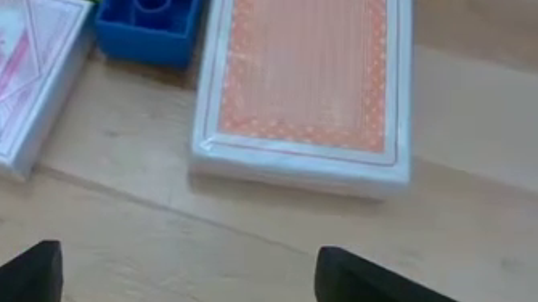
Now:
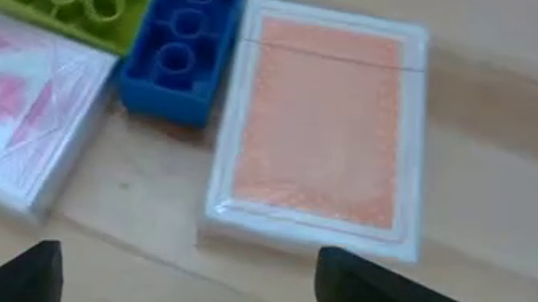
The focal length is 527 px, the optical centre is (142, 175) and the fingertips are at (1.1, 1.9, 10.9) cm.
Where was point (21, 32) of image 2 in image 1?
out of view
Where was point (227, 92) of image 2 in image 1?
[207, 27]
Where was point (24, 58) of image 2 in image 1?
out of view
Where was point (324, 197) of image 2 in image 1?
[314, 125]
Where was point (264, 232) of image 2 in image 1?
[255, 167]
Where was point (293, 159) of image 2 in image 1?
[279, 90]
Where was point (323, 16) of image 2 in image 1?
out of view
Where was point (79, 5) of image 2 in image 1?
out of view
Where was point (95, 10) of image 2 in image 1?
out of view
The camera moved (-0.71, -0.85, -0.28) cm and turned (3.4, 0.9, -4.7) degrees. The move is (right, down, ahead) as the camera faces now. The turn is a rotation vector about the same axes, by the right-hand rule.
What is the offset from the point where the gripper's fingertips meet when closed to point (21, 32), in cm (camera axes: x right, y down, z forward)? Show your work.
Match in image 1: out of view, so can't triangulate
Estimated depth ≈ 19.5 cm
Right of the camera = (x - centre x) · depth / focal length = (21 - 142) · 19.5 / 527 = -4.5 cm
Down from the camera = (y - centre y) · depth / focal length = (32 - 175) · 19.5 / 527 = -5.3 cm
Offset = (right, down, depth) - fingertips = (-4.5, -5.3, 19.5) - (1.1, 1.9, 10.9) = (-5.6, -7.2, 8.6) cm
Between the fingers? no
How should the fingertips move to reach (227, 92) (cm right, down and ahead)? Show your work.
Match in image 1: (207, 27)
Lens distortion: small
Corrected for the turn = (207, 27) rotated by (-3.4, -0.9, 4.7) degrees = (208, 66)
Shift in y = 66 - 92 = -26 px
Pixels from centre = 66 - 175 = -109 px
Depth = (focal length · move down - pixels from centre · move ahead) / shift = (527 · (-0.85) - (-109) · (-0.28)) / (-26) = (-447.95 - 30.52) / (-26) = -478.47 / (-26) = 18.4 cm
Right of the camera = (x - centre x) · depth / focal length = (227 - 142) · 18.4 / 527 = 3.0 cm
Down from the camera = (y - centre y) · depth / focal length = (92 - 175) · 18.4 / 527 = -2.9 cm
Offset = (right, down, depth) - fingertips = (3.0, -2.9, 18.4) - (1.1, 1.9, 10.9) = (1.9, -4.8, 7.5) cm
Between the fingers? no
